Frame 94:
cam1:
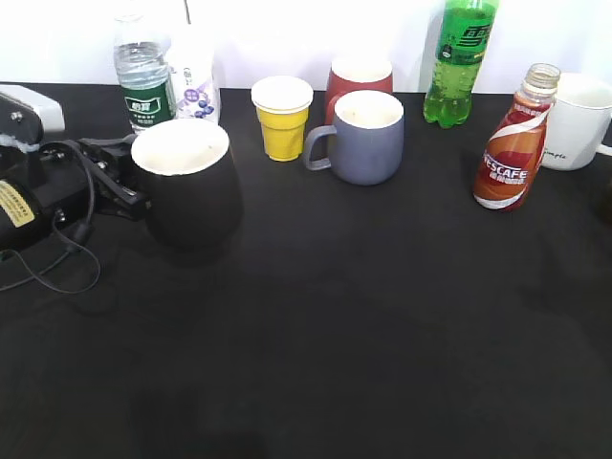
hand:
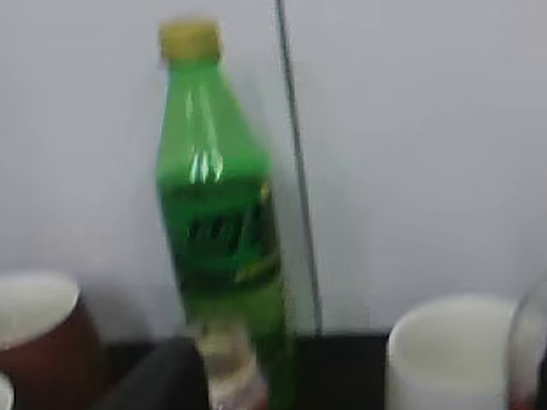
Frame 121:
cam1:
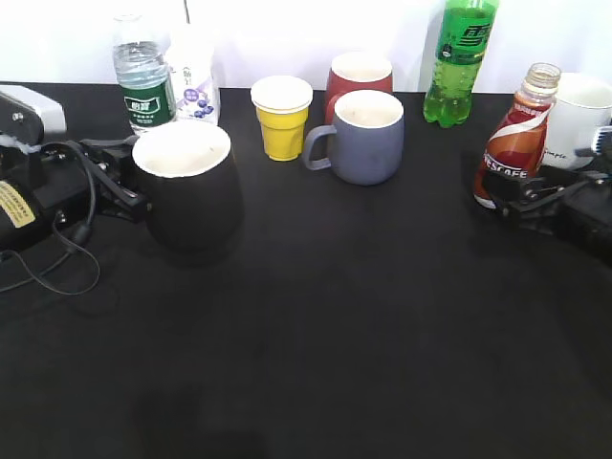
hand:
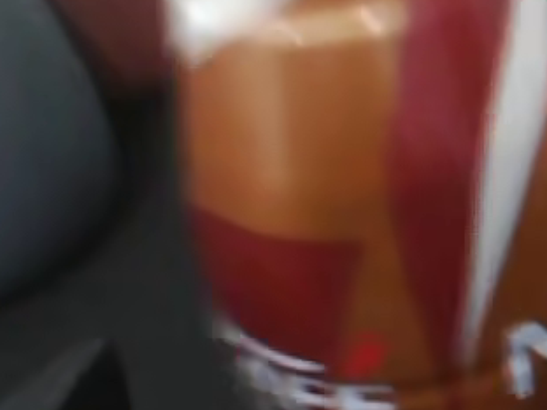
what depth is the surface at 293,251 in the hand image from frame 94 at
Looking through the camera, the surface at 293,251 in the hand image from frame 94 is about 21.7 inches away.

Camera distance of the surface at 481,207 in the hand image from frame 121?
The estimated depth of the surface at 481,207 in the hand image from frame 121 from the camera is 3.6 inches.

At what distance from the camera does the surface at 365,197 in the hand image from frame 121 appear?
Along the camera's viewing axis, the surface at 365,197 in the hand image from frame 121 is 3.5 inches out.

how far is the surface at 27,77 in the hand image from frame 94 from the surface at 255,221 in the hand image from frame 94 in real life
Straight-line distance, the surface at 255,221 in the hand image from frame 94 to the surface at 27,77 in the hand image from frame 94: 6.8 inches.

